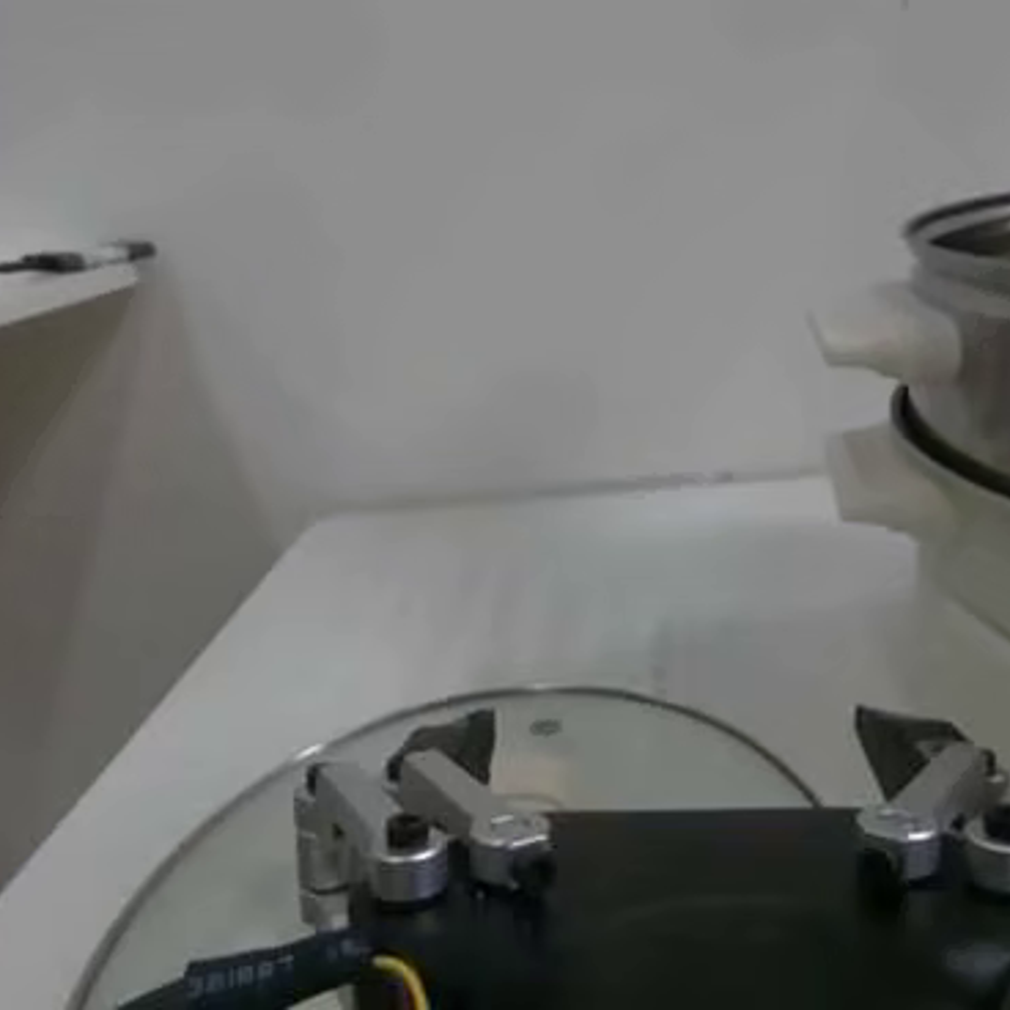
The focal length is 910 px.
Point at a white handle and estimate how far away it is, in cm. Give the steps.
Position in the image: (882, 336)
Edge pixels: (813, 333), (956, 333)
Apparent span = 956 − 813 = 143 px
True span ≈ 5.0 cm
Depth = focal length × true span ÷ apparent span = 910 × 5.0 ÷ 143 = 31.8 cm
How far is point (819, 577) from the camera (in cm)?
55.1
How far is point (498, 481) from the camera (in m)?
0.717
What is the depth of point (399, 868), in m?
0.149
